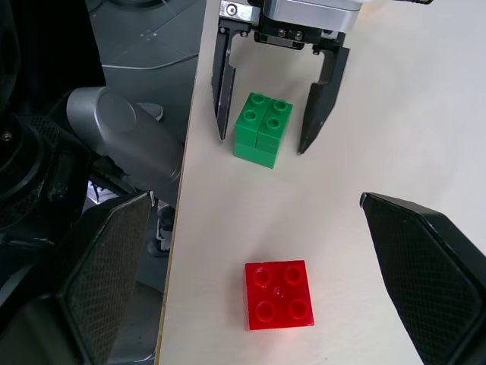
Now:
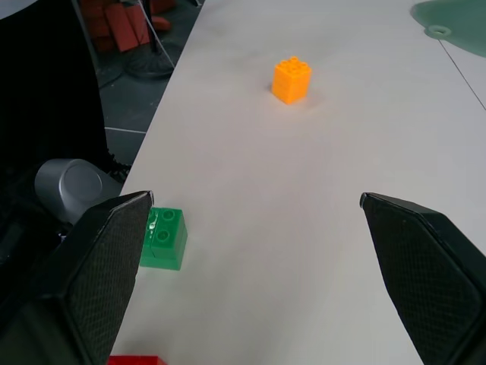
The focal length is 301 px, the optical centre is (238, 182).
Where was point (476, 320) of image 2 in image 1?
on the gripper
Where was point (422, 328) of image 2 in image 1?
on the gripper
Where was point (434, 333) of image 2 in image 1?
on the gripper
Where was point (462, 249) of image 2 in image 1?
on the gripper
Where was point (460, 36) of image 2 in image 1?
out of view
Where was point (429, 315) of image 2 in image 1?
on the gripper
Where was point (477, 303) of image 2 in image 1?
on the gripper
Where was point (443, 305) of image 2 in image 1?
on the gripper
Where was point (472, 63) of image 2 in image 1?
out of view
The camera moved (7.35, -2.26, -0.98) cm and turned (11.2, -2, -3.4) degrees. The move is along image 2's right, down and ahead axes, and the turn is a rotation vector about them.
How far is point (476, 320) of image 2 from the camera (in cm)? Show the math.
In image 1: it moves with the camera, so can't triangulate
Depth: about 5.5 cm
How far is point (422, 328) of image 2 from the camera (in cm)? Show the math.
In image 1: it moves with the camera, so can't triangulate
Depth: about 6.9 cm
